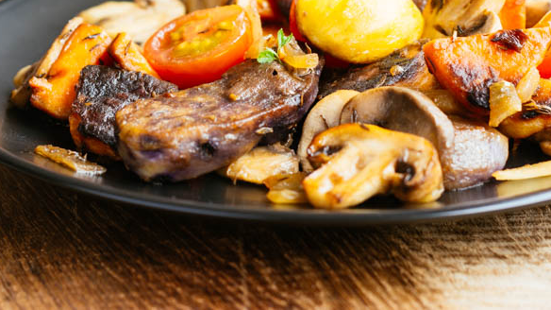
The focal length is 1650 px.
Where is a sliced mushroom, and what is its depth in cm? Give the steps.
Pixel: (436, 130)
Opposite edges: (355, 96), (502, 166)
Apparent size = √((502 − 355)² + (166 − 96)²) = 163 px
Actual size ≈ 4.4 cm
Depth = focal length × actual size / apparent size = 1650 × 4.4 / 163 = 44.5 cm
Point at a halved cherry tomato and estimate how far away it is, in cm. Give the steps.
Pixel: (200, 44)
Opposite edges: (151, 64), (252, 24)
Apparent size = √((252 − 151)² + (64 − 24)²) = 109 px
Actual size ≈ 3.2 cm
Depth = focal length × actual size / apparent size = 1650 × 3.2 / 109 = 48.4 cm
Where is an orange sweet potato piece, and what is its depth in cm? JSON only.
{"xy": [485, 62], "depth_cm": 46.4}
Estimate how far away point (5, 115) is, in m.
0.490
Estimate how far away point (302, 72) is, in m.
0.466
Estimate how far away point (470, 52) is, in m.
0.465
